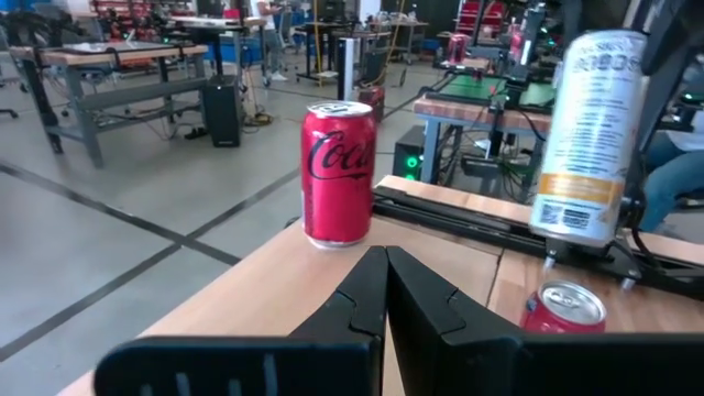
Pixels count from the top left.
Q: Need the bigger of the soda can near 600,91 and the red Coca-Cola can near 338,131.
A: The soda can
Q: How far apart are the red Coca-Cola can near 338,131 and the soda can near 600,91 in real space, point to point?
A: 19.6 cm
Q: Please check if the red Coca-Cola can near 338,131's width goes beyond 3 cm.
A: Yes
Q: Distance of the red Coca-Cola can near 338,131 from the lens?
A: 28.5 cm
